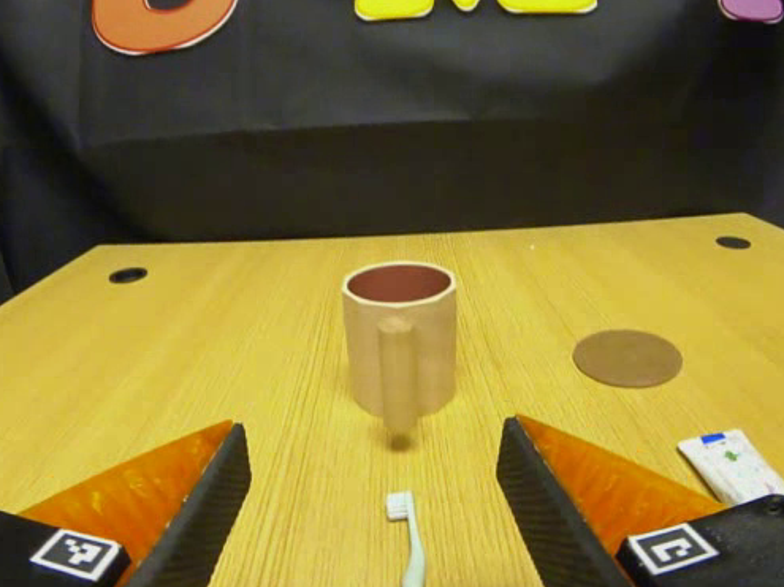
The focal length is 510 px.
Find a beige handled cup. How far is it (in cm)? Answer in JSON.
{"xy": [393, 367], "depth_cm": 24.9}
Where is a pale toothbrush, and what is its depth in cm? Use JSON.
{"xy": [401, 502], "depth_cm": 22.7}
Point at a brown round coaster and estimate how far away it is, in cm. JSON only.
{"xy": [618, 356], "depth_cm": 34.3}
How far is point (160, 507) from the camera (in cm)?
8.8
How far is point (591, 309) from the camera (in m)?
0.423
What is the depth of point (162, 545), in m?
0.073
